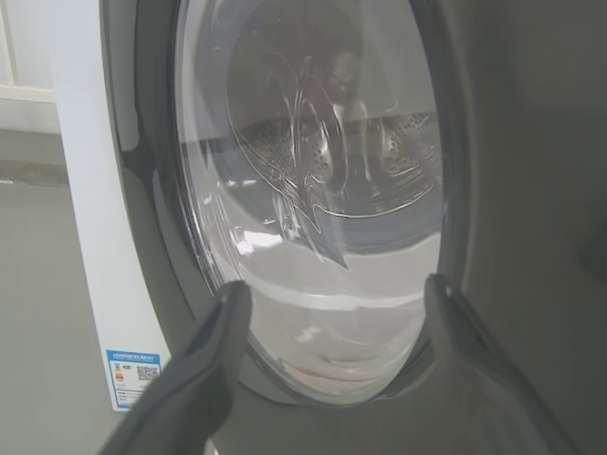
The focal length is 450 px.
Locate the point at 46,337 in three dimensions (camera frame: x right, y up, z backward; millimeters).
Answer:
(-448, -195, -822)

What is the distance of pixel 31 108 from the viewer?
1.52 meters

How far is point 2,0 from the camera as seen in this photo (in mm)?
1285

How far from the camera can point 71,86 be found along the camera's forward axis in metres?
0.46

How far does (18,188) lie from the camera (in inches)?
54.24

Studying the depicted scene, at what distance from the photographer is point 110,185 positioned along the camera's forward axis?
1.634ft

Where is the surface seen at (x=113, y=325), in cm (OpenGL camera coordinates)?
(-23.6, -12.3, -58.4)

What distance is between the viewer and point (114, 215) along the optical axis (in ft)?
1.69

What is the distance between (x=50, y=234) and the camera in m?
1.15

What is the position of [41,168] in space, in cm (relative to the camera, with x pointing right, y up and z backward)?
(-75.6, 17.1, -138.0)

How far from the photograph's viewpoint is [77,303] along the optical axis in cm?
91.2

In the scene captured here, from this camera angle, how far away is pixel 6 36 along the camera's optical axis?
1.32 metres
